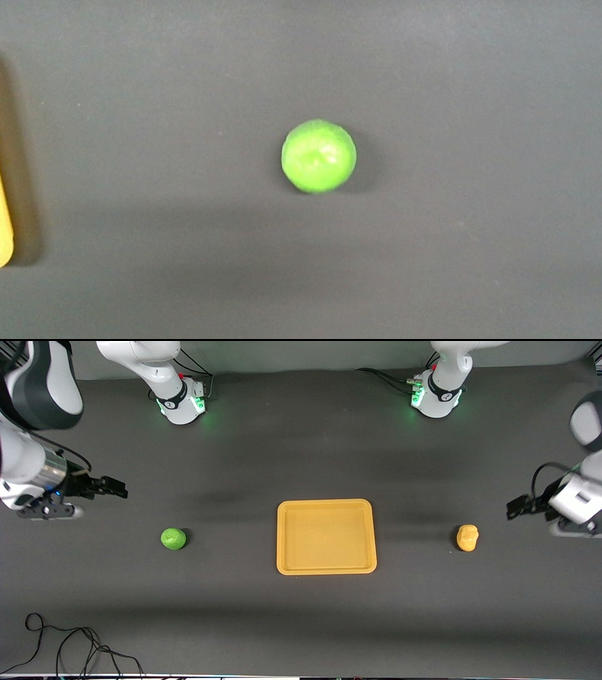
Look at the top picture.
Edge to edge, the apple at (320, 157) spans 2.9 inches.
Relative to the camera, the apple at (320, 157) sits at a depth of 15.6 inches.
